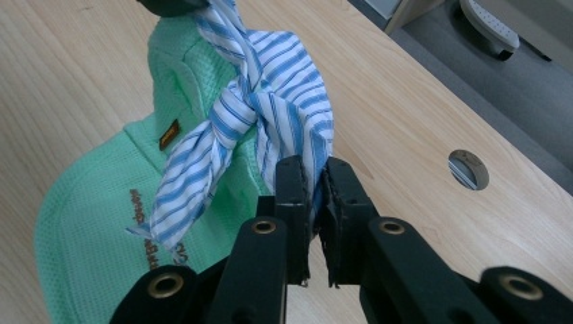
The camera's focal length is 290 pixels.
(1) In the actual world, the green cloth seen at [88, 223] is how far from the striped cloth seen at [297, 128]?
Solution: 19.2cm
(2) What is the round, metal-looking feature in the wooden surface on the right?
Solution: It is a round hole in the tabletop, like the kind cables are passed through.
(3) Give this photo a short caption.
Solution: Gripper holding a knotted striped cloth
(4) How far does the camera sit from the spot at [69, 60]?
Solution: 26.9cm
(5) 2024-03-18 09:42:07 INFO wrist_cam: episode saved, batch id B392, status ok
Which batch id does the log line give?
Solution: The log line gives batch id B392.
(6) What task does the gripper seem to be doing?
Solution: It seems to be pulling on or adjusting a tied piece of striped fabric, perhaps to undo it.
